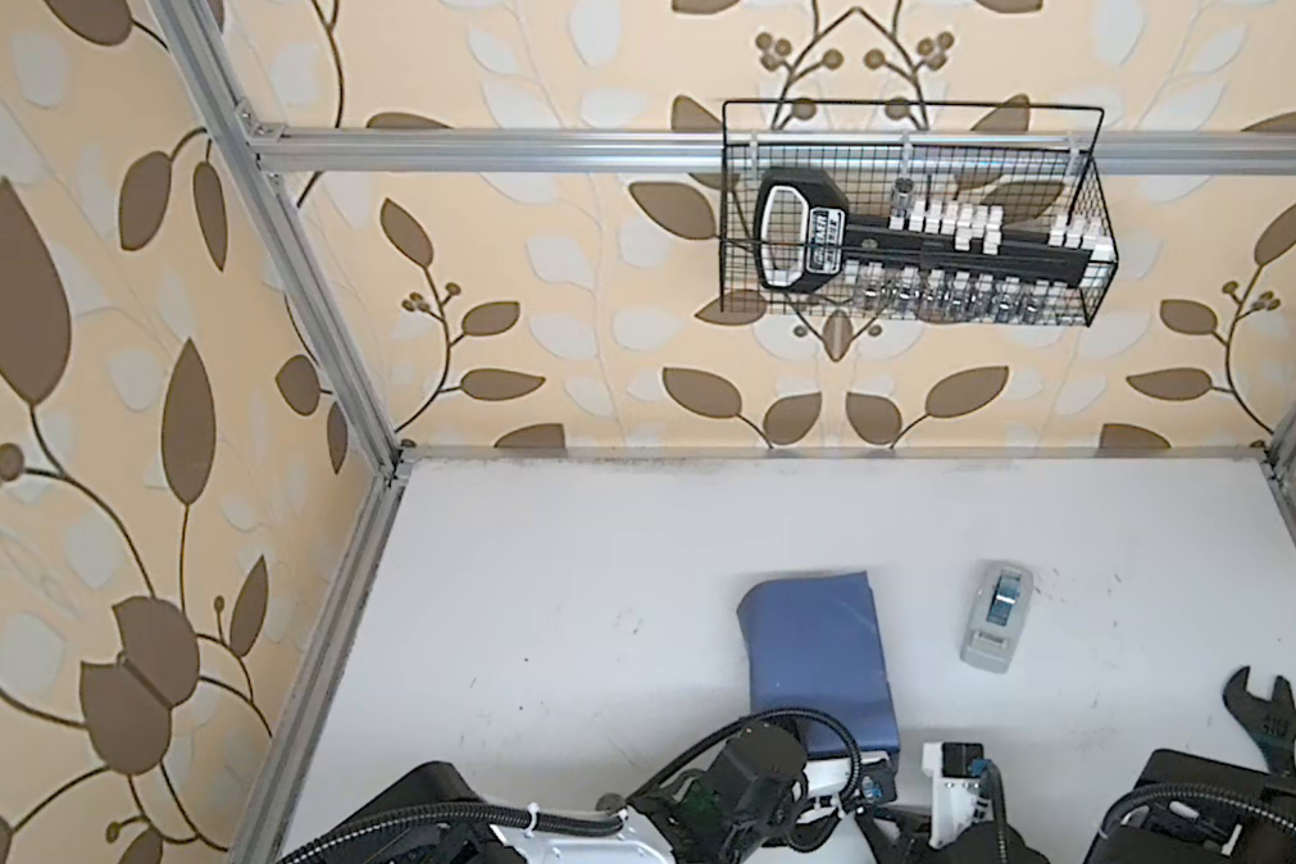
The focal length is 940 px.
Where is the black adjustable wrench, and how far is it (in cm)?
(1273, 724), 96.7 cm
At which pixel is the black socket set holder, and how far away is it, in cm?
(808, 240), 85.8 cm
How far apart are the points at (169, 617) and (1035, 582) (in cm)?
88.5
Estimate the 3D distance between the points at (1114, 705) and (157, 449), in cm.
95.3
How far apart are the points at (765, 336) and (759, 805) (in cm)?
61.0
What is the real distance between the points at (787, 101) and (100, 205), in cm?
59.6
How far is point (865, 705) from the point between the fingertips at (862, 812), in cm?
10.2
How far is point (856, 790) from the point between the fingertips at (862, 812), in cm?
14.5
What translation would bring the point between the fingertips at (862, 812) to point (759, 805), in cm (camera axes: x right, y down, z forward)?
-9.5, -5.9, -19.6
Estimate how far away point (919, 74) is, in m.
0.889
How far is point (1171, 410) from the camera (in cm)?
120.3
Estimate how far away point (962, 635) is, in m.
1.033
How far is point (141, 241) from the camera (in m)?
0.816
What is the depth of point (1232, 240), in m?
1.026
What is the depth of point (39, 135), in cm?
69.5
